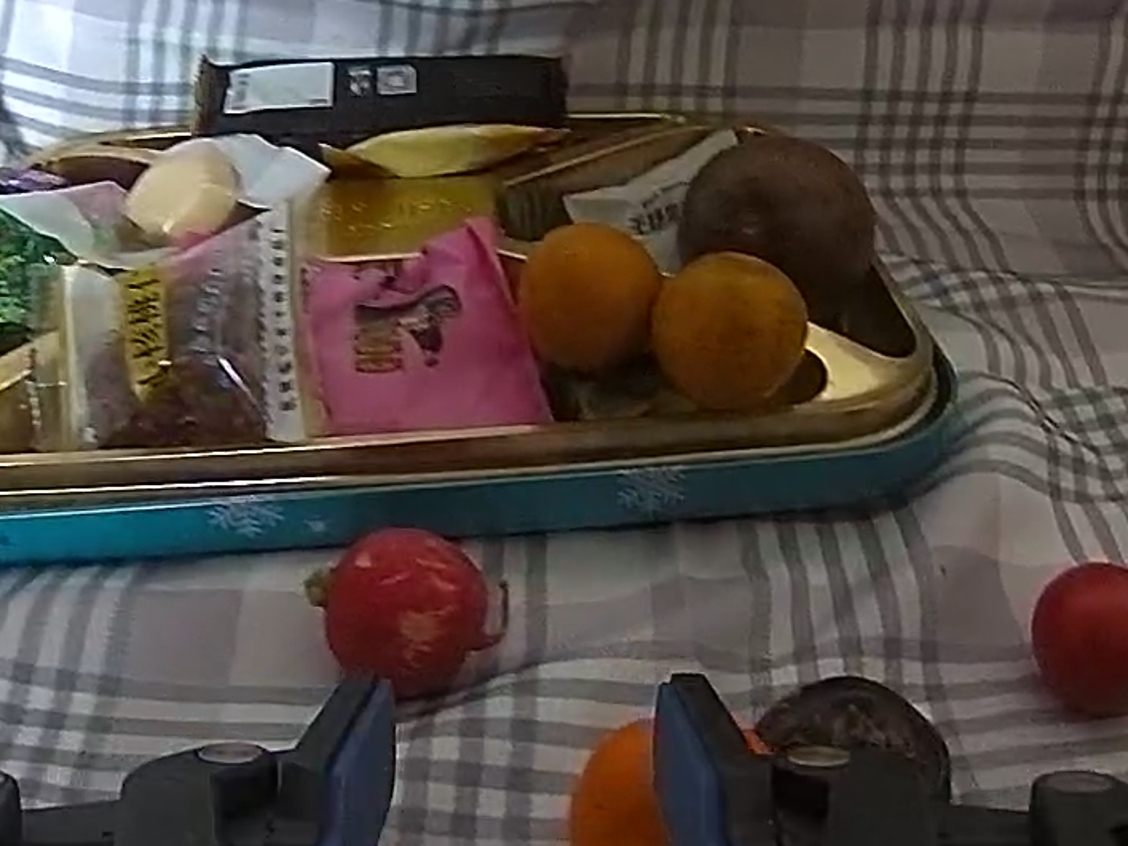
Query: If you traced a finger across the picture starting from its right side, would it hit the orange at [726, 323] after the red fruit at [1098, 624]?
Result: yes
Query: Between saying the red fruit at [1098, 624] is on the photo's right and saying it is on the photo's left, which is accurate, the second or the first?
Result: the first
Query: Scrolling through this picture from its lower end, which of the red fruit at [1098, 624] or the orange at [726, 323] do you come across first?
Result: the red fruit
